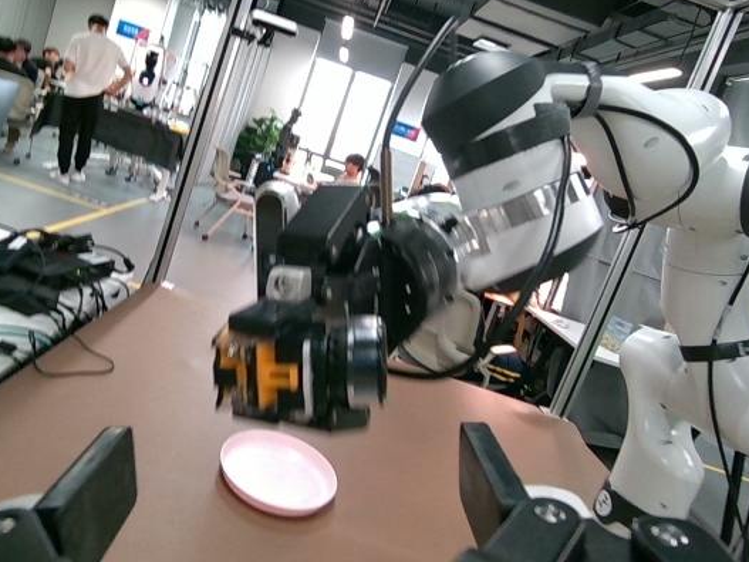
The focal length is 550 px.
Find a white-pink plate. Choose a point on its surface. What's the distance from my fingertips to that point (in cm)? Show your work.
Where the fingertips would meet: at (301, 435), depth ≈ 16.4 cm
White-pink plate: at (269, 468), depth ≈ 87.0 cm
Forward = object depth - fingertip depth = 87.0 - 16.4 = 70.6 cm
Right of the fingertips ≈ -9.5 cm
Down from the fingertips ≈ 32.1 cm
Straight-line distance = √(forward² + right² + down²) = √(70.6² + (-9.5)² + 32.1²) = 78.1 cm
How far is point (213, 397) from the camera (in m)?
1.062
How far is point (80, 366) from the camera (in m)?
1.009
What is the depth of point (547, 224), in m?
0.391
